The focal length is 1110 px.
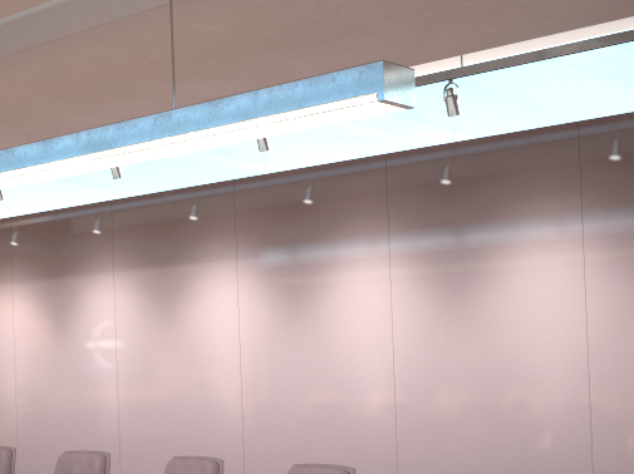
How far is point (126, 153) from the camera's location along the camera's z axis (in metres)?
4.61

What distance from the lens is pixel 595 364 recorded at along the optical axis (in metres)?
7.66

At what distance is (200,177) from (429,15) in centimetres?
528

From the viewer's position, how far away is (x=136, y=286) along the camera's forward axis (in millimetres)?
10352

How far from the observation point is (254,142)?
1000 cm

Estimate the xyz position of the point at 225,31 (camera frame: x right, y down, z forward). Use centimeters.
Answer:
(-44, -98, 543)

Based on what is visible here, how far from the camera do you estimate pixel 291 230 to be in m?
9.28

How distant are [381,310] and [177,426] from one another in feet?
7.99

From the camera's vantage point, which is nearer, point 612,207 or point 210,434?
point 612,207

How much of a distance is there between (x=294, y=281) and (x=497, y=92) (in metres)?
2.20

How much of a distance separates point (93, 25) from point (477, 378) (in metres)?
4.20

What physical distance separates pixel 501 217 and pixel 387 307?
116 cm

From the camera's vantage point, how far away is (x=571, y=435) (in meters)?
7.73

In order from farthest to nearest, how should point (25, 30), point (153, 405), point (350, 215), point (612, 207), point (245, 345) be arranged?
1. point (153, 405)
2. point (245, 345)
3. point (350, 215)
4. point (612, 207)
5. point (25, 30)

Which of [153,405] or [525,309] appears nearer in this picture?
[525,309]

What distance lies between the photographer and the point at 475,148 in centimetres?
831

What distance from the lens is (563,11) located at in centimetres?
543

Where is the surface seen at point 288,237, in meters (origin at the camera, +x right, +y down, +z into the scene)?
(-0.24, 0.01, 9.30)

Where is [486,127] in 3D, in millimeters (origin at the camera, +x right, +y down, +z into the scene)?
(1270, -819, 8642)

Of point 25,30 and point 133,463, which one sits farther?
point 133,463

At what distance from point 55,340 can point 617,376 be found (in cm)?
576

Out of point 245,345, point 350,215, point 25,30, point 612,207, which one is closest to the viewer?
point 25,30

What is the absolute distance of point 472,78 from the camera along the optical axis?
344 inches
